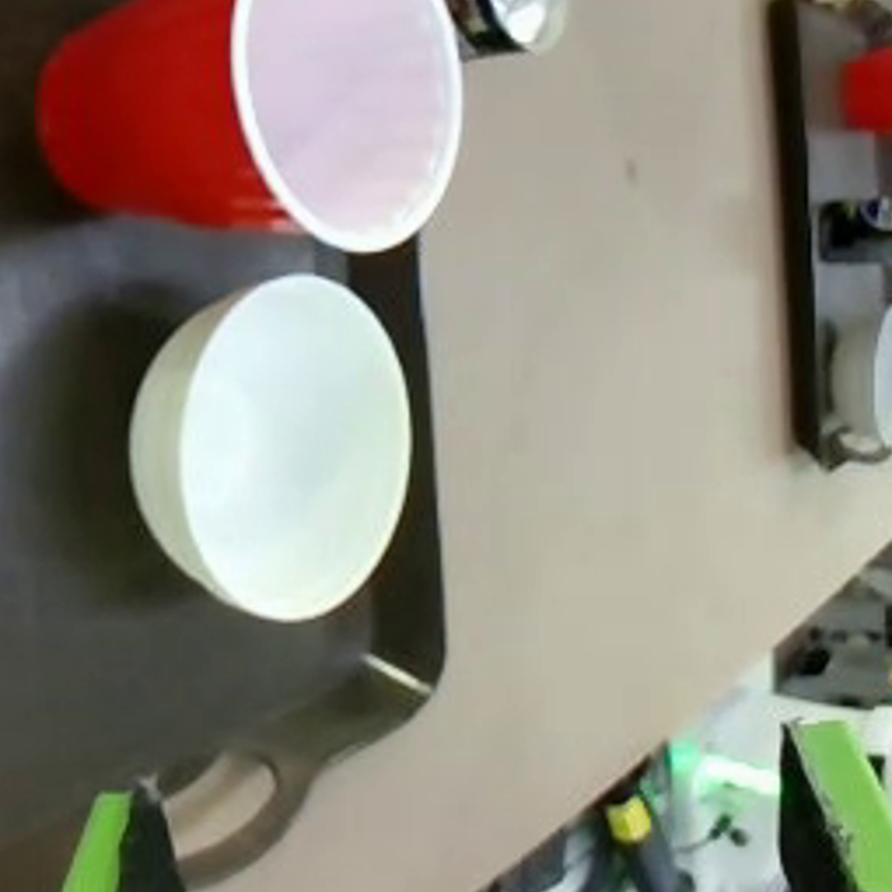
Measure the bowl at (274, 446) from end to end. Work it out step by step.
Real span ≈ 11.1 cm
Endpoints: (269, 281), (269, 617)
Apparent span = 617 − 281 = 336 px
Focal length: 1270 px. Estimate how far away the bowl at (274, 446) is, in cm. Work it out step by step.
Depth = focal length × real span ÷ apparent span = 1270 × 11.1 ÷ 336 = 42.0 cm
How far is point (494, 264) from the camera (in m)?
0.630
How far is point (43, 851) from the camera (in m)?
0.395
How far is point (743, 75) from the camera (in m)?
0.898
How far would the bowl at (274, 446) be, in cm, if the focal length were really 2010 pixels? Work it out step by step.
Depth = focal length × real span ÷ apparent span = 2010 × 11.1 ÷ 336 = 66.4 cm
